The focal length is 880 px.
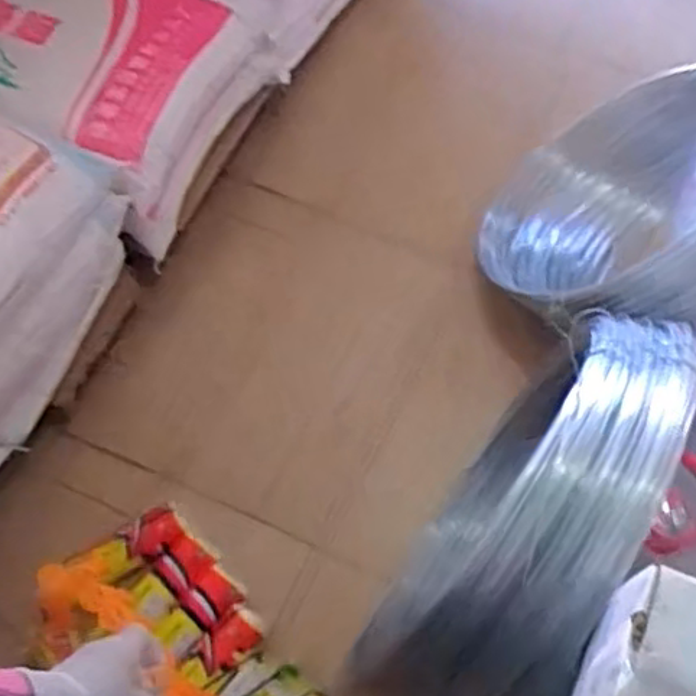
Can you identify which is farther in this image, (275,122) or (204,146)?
(275,122)

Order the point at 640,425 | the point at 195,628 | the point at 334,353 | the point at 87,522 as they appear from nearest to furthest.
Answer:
the point at 640,425, the point at 195,628, the point at 87,522, the point at 334,353

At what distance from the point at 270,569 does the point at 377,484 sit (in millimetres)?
232

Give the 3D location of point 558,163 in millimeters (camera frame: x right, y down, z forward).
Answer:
(394, -344, 1627)

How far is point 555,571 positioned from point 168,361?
0.904m

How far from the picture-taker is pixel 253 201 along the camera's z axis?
1.722 metres

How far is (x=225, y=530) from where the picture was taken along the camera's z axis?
57.42 inches

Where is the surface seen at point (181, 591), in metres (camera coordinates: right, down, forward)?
(-0.252, 0.370, 1.347)

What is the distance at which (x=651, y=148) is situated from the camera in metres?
1.539

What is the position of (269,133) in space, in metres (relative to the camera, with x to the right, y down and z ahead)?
(-0.156, -0.429, 1.778)

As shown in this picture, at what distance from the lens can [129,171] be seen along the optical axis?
1.402 metres

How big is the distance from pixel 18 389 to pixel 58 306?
0.458ft

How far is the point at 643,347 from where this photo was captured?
991 millimetres

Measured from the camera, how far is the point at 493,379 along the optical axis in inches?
63.61

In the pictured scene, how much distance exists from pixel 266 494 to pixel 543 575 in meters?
0.678

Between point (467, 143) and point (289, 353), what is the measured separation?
616 mm

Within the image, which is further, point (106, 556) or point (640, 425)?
point (106, 556)

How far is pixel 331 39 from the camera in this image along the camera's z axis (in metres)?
1.873

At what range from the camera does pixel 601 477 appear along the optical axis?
936 millimetres

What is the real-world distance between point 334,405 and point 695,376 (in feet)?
2.542

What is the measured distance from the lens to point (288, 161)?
1.768 meters

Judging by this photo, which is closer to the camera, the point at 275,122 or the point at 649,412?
the point at 649,412

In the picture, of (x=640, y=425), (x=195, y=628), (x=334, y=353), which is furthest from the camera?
(x=334, y=353)
